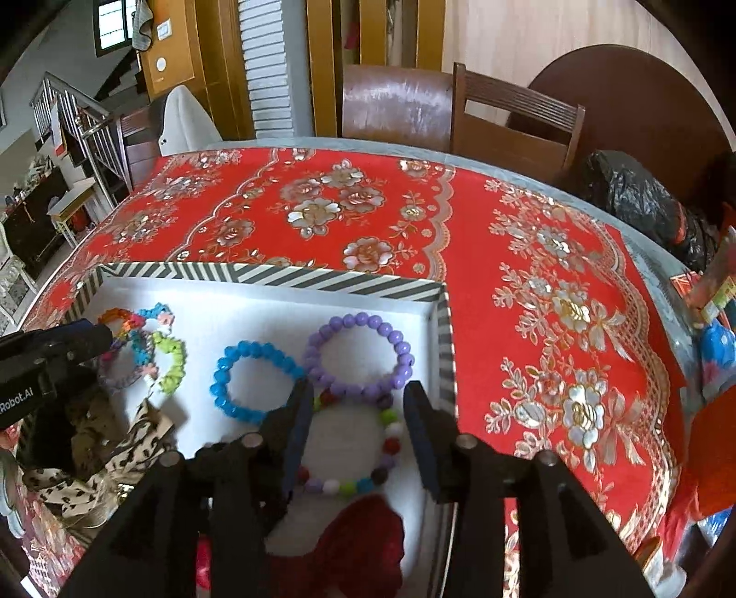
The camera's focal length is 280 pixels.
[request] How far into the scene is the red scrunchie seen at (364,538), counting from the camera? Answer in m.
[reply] 0.090 meters
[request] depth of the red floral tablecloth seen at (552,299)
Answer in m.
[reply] 0.212 meters
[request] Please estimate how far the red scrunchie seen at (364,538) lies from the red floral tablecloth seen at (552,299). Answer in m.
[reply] 0.240 meters
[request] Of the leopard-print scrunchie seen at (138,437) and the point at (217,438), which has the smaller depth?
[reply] the leopard-print scrunchie seen at (138,437)
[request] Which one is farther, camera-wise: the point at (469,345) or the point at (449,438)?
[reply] the point at (469,345)
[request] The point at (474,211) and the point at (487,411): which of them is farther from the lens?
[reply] the point at (474,211)
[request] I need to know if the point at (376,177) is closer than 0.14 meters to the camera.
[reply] no
